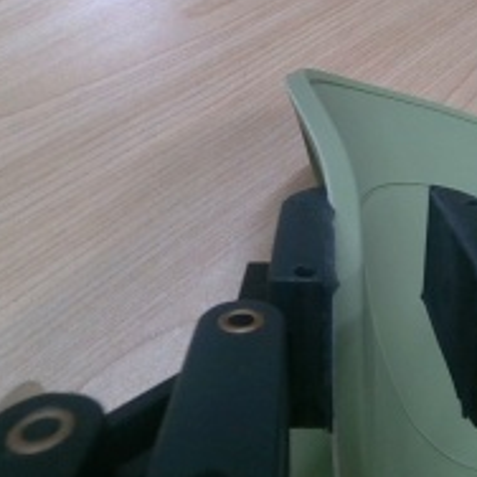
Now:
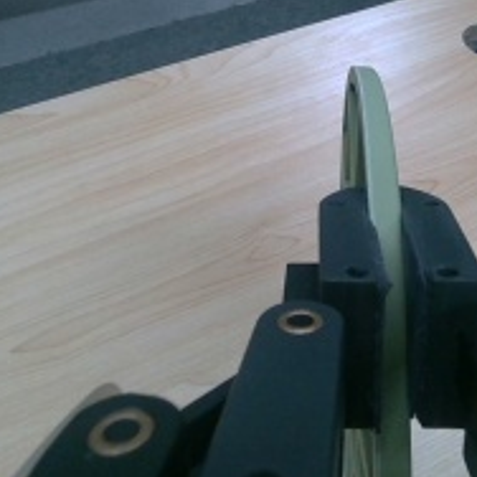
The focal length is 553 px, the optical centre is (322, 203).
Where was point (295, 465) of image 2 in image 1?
on the gripper
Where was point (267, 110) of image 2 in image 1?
out of view
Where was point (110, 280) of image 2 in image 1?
out of view
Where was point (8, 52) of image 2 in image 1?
out of view
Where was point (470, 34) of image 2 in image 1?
out of view
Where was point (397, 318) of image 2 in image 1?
on the gripper
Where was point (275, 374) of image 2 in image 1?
on the gripper
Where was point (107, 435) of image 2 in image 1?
on the gripper
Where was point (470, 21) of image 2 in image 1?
out of view
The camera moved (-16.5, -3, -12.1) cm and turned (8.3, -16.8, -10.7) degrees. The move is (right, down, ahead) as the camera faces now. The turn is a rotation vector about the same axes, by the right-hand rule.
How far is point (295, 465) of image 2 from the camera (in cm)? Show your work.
Match in image 1: it moves with the camera, so can't triangulate
Depth ≈ 5.0 cm
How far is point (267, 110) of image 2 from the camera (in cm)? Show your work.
Match in image 1: out of view, so can't triangulate
Depth ≈ 38.8 cm
